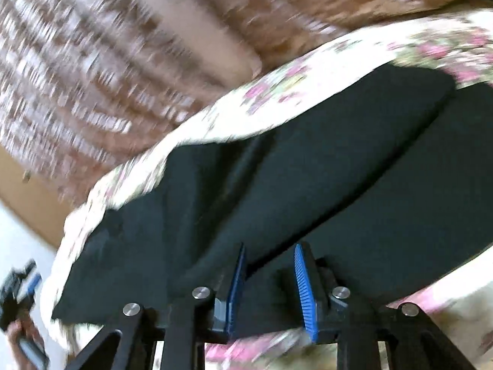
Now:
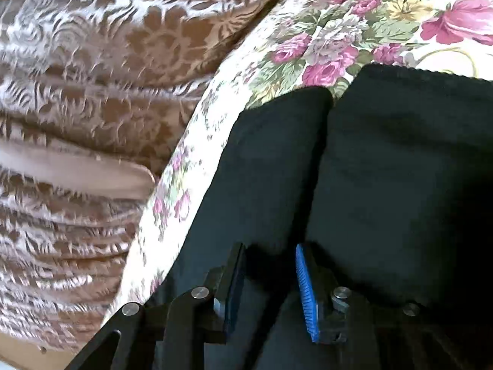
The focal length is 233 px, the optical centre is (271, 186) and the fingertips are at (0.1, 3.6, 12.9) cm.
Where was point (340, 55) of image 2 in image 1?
[466, 72]
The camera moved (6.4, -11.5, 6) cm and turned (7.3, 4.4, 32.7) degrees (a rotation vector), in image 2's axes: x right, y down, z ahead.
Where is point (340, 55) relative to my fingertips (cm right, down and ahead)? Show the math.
In image 1: (466, 72)
Lens distortion: too large to triangulate
Estimated depth ≈ 17.0 cm
Right of the camera ≈ 6.0 cm
Down from the camera ≈ -11.2 cm
From the fingertips = (right, down, depth) - fingertips = (6.0, -11.2, 17.0) - (0.1, 3.6, 12.9) = (5.9, -14.8, 4.1) cm
Between the fingers? no
